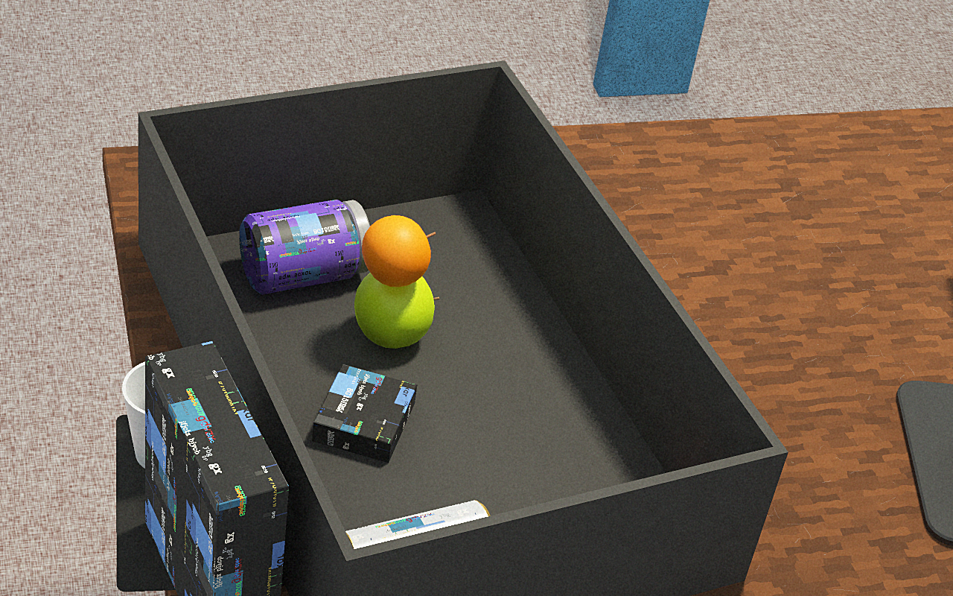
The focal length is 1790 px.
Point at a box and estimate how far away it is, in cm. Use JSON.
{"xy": [210, 480], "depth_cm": 137.3}
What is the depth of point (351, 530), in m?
1.560
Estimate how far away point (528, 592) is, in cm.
150.5
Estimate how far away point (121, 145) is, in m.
3.500
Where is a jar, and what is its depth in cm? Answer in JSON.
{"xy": [303, 245], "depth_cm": 180.1}
